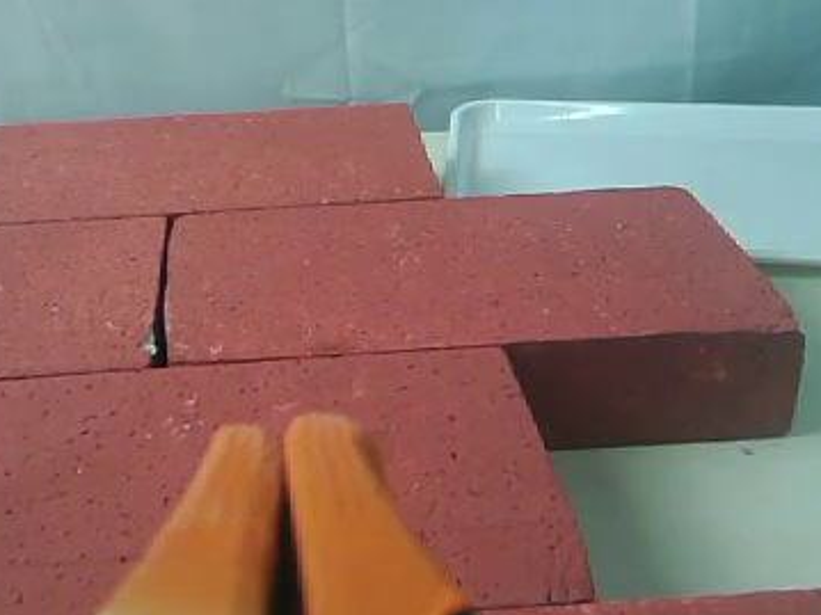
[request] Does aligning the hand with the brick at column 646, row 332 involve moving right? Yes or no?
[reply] yes
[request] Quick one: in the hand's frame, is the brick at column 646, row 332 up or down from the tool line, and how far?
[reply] Down 116 millimetres.
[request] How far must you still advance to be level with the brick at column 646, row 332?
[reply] Roughly 269 millimetres.
